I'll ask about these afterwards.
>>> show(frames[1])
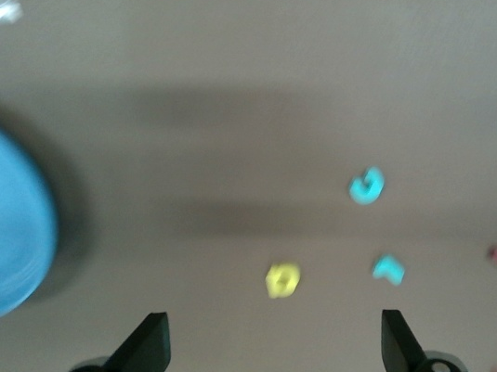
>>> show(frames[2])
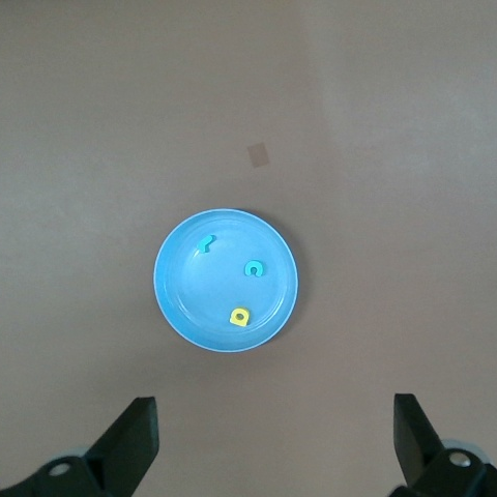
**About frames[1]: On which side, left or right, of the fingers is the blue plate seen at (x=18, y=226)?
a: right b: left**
b

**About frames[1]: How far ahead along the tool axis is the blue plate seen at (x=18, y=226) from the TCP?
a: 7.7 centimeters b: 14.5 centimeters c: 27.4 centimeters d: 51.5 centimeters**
b

